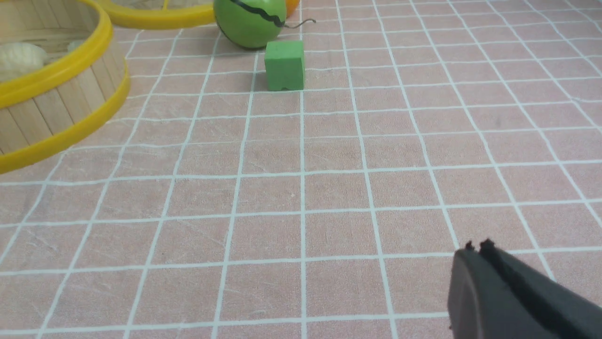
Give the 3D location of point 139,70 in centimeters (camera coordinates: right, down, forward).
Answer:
(-17.7, -11.1, 44.6)

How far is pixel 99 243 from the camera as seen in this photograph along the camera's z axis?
0.924 feet

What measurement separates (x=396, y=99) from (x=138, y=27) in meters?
0.335

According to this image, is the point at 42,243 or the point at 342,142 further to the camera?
the point at 342,142

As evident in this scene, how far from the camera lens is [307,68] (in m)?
0.438

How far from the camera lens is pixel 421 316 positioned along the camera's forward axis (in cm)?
23.5

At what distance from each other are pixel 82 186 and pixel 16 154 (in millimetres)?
63

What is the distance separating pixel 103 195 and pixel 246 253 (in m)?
0.123

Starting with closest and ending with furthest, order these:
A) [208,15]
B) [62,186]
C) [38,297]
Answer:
[38,297] → [62,186] → [208,15]

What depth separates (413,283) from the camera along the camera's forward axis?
251 millimetres

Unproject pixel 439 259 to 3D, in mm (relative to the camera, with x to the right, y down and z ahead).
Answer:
(80, 50, 263)

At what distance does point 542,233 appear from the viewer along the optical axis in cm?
27.3

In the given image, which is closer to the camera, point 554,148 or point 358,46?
point 554,148

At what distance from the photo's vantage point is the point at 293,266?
263 mm

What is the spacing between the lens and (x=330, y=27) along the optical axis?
19.87 inches

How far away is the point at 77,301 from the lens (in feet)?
0.824

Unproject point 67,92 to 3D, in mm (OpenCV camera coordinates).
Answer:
(-191, -67, 338)

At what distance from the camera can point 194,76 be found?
43.4cm

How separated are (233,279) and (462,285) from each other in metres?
0.185

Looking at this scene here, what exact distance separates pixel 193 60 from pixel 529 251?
36.9 centimetres

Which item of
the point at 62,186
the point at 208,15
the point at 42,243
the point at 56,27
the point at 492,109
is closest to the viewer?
the point at 42,243

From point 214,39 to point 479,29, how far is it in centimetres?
30.2
